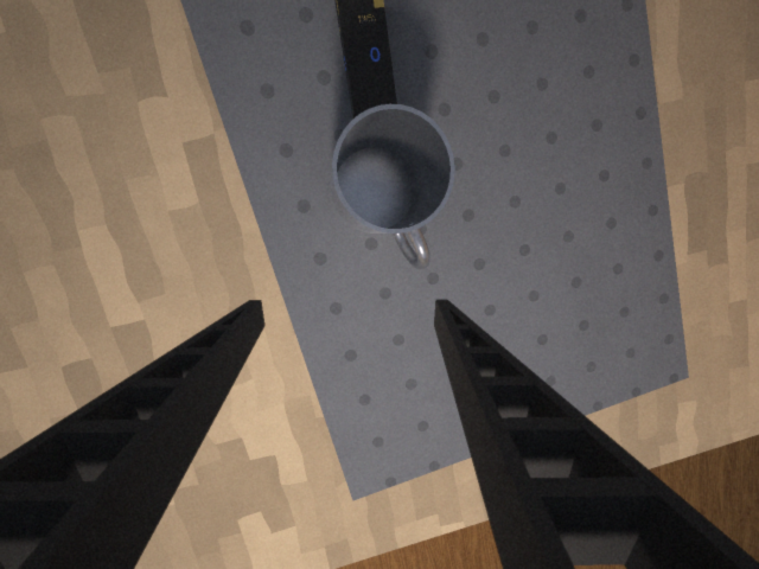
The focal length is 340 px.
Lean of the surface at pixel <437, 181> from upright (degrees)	0
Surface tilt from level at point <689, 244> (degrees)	0
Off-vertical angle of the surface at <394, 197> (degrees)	90
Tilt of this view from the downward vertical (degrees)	12
